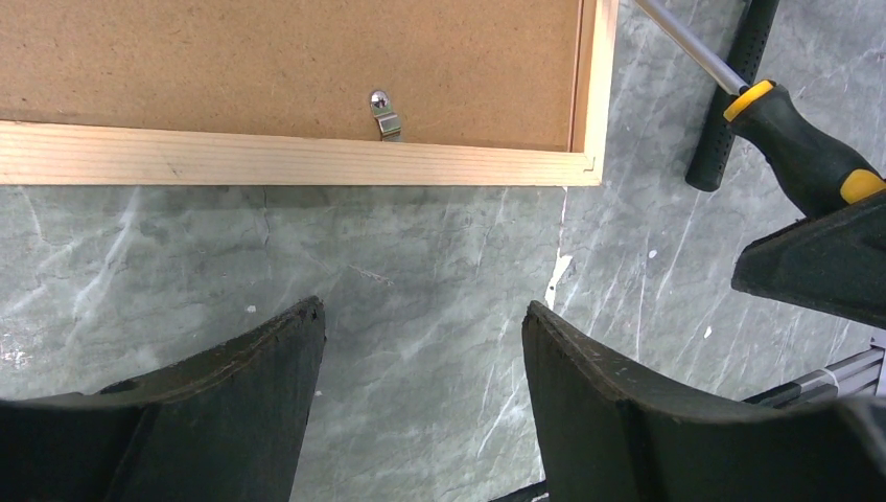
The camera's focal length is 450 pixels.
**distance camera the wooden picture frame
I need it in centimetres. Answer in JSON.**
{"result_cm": 10.5}

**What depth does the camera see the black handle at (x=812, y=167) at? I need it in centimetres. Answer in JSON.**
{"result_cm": 14.8}

